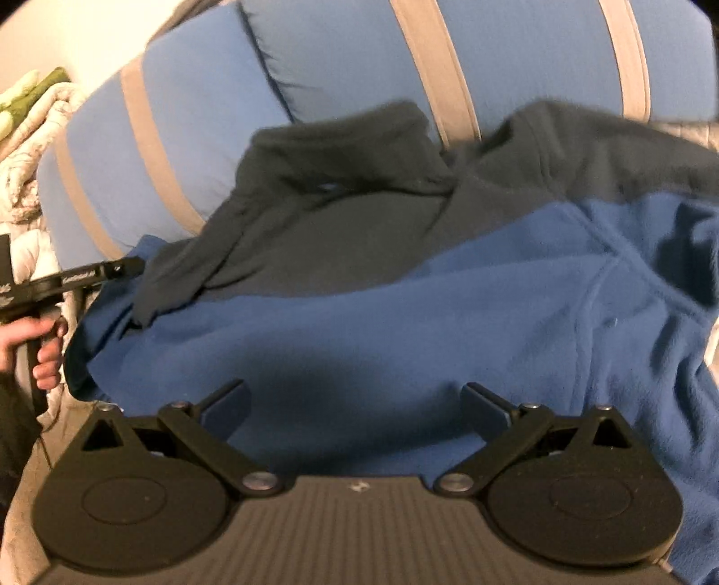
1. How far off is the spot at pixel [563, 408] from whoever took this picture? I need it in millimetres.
approx. 139 millimetres
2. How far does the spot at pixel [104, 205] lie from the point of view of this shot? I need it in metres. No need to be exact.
approx. 0.37 metres
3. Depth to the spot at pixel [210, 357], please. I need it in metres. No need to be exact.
approx. 0.23 metres
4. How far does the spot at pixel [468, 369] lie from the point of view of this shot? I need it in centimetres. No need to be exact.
approx. 17 centimetres
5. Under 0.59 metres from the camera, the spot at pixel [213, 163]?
yes
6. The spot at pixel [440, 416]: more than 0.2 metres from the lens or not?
no
